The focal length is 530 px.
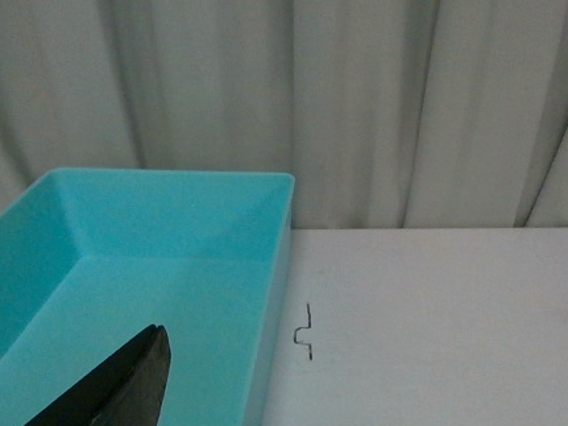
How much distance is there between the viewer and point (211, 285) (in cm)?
52.8

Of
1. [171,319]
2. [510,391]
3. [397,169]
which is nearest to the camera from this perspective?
[510,391]

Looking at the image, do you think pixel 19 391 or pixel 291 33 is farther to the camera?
pixel 291 33

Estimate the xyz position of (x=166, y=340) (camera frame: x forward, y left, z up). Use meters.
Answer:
(0.103, 0.022, -0.025)

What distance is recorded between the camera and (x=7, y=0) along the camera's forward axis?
1.606 feet

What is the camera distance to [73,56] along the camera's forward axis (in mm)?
491

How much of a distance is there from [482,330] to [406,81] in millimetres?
252

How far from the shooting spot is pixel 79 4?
0.466 m

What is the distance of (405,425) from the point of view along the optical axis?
387 mm

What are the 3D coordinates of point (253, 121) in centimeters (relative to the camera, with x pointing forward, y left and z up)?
(54.2, 3.0, 9.3)

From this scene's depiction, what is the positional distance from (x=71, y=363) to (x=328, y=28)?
0.366 meters

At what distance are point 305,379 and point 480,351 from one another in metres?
0.157

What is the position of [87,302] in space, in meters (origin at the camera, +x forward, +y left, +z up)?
(0.513, 0.185, -0.085)

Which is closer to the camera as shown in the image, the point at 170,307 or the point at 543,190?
the point at 170,307

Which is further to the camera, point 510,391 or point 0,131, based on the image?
point 0,131

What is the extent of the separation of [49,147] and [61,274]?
0.447 feet

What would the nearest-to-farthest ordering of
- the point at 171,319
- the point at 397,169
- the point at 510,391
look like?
the point at 510,391 → the point at 171,319 → the point at 397,169

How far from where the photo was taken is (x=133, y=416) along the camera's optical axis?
3.42 inches

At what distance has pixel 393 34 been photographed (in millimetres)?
488

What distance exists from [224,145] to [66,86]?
0.157 metres

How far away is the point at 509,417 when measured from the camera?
0.389 meters

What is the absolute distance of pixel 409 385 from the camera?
1.370 feet

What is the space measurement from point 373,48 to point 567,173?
26.8 cm
